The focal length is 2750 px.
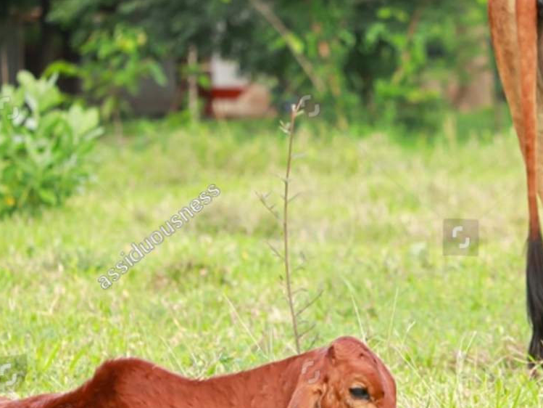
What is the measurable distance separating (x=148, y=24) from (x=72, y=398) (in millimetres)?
28330

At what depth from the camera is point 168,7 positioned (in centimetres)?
3564

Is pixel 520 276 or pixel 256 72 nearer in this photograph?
pixel 520 276

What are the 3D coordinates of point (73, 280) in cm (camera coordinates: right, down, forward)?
(-106, 41, 1487)

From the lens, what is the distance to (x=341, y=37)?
1349 inches

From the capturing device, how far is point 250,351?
11.2 m

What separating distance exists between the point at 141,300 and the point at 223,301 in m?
0.42

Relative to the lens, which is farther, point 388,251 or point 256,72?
point 256,72

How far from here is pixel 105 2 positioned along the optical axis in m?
36.4

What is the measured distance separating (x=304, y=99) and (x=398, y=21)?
2567cm

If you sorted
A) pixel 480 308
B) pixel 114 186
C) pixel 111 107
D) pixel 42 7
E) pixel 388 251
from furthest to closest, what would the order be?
pixel 42 7
pixel 111 107
pixel 114 186
pixel 388 251
pixel 480 308

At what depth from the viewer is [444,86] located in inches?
1574

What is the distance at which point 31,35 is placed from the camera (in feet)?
153

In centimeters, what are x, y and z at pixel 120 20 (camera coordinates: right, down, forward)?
(-200, -244, 3671)

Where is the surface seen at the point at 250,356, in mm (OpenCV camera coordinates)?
(-84, 609, 11037)

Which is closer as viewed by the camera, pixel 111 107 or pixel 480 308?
pixel 480 308

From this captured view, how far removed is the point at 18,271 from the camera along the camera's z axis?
49.8 feet

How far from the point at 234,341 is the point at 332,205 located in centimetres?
892

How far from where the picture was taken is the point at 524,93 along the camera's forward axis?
9762 millimetres

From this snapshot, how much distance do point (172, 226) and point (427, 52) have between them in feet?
83.3

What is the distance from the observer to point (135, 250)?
1616 cm

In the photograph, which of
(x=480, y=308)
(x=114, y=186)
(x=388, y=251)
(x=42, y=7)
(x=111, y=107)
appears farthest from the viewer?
(x=42, y=7)

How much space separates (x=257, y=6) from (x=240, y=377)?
26223 millimetres
